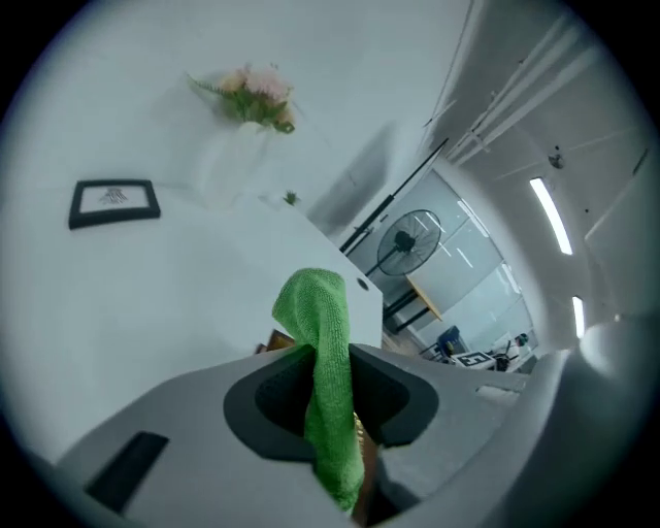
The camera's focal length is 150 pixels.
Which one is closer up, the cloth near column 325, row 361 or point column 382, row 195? The cloth near column 325, row 361.
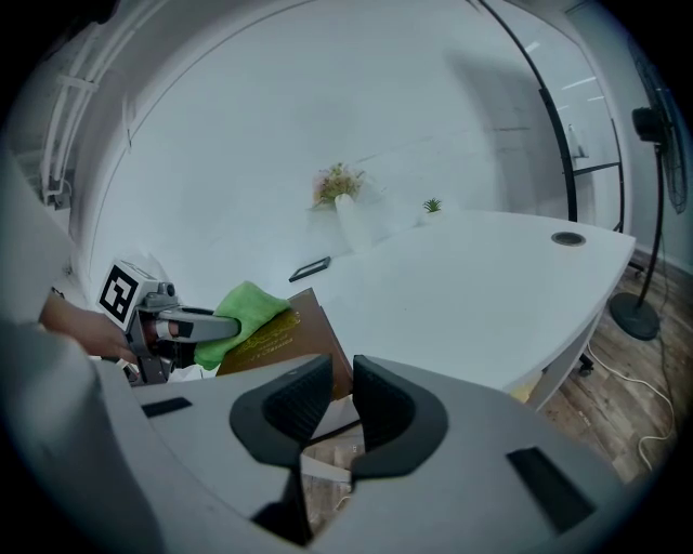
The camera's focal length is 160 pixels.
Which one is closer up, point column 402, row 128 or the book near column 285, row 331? The book near column 285, row 331.
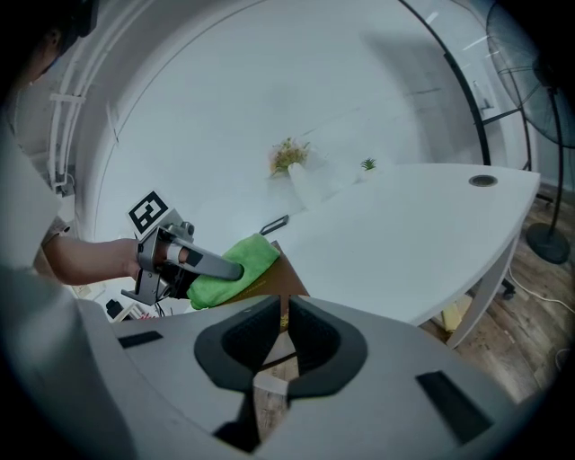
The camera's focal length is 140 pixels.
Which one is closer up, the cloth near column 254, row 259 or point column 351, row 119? The cloth near column 254, row 259.
